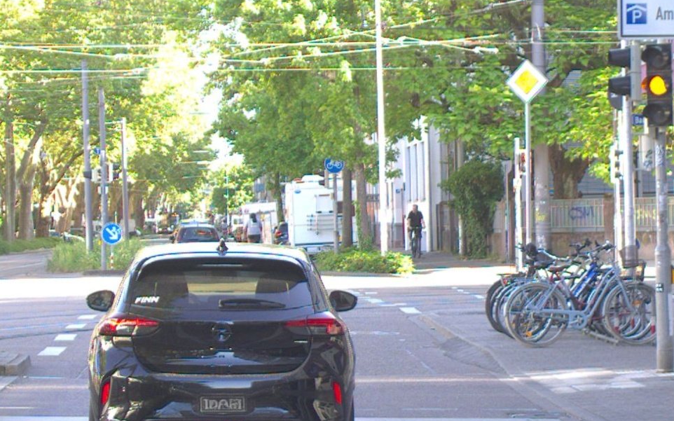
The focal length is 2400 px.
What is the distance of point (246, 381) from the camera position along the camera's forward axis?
14.3m

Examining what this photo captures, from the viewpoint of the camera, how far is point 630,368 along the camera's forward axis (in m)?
24.4

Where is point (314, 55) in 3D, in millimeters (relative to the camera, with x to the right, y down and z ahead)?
(-635, -4282, 66972)

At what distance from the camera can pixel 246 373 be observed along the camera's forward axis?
1439 centimetres

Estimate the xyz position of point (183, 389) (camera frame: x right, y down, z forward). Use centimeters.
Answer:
(-92, 106, 1438)

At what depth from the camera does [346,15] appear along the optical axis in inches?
2627

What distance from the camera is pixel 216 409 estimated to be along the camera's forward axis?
1425cm

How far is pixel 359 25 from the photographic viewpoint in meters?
66.8

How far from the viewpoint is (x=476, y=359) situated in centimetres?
2745

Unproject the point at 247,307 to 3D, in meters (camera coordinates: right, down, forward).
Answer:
(-0.54, 0.58, 14.48)

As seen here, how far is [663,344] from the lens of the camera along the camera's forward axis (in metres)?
27.0

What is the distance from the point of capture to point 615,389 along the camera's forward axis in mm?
22325
